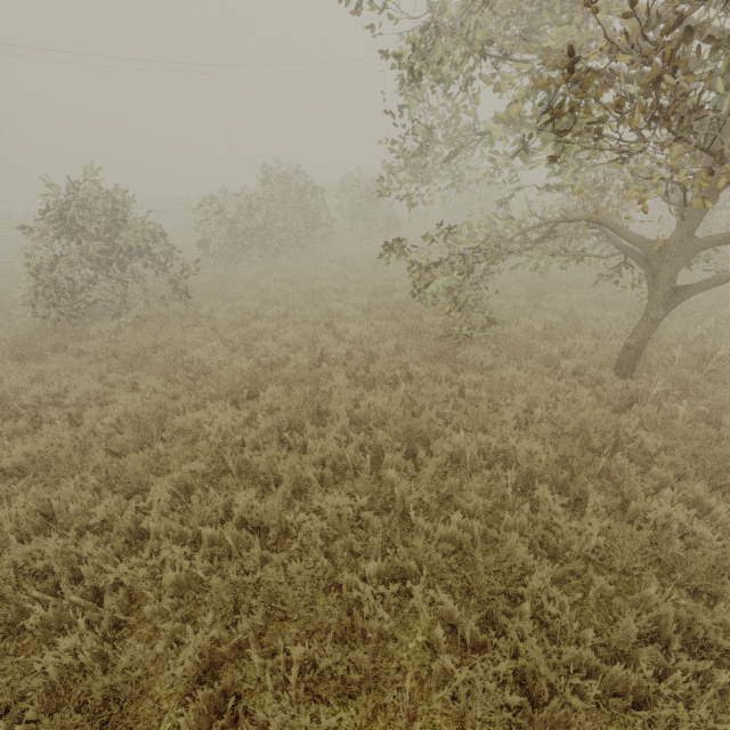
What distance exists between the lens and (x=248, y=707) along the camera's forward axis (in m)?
2.95

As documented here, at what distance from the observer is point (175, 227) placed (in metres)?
23.2

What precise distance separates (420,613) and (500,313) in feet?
24.2

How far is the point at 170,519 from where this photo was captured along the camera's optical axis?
4258 millimetres

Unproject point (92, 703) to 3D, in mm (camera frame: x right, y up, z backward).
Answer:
(-2058, -2559, -2762)

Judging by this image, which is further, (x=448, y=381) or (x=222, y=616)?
(x=448, y=381)

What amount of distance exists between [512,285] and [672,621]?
29.1ft

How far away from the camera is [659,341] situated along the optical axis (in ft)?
23.0

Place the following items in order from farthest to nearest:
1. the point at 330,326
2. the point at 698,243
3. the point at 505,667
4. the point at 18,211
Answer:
1. the point at 18,211
2. the point at 330,326
3. the point at 698,243
4. the point at 505,667

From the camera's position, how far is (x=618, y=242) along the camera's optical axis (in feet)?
19.2

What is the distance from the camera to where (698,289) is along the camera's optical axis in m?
5.22

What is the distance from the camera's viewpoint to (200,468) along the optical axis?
469 cm

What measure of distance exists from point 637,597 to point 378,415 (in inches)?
145

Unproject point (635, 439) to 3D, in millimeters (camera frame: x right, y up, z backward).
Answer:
(3694, -1019, -4977)

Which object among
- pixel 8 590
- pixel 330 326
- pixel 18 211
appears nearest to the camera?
pixel 8 590

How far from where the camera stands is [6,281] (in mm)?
13586

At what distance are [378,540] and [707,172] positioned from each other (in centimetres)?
384

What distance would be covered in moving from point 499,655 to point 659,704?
1.11m

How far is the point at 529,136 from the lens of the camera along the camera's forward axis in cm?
260

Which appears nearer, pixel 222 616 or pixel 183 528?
pixel 222 616

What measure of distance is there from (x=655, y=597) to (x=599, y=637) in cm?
60

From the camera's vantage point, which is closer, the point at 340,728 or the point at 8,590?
the point at 340,728

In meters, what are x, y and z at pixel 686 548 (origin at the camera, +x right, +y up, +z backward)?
(3.44, -1.96, -3.91)
